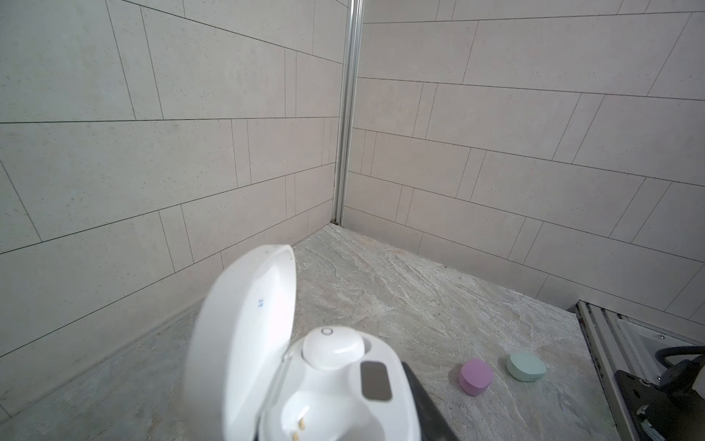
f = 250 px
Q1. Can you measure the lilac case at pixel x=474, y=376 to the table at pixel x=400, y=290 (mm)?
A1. 232mm

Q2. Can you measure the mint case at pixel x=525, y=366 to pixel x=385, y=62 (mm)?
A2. 737mm

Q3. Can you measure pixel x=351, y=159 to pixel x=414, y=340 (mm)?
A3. 572mm

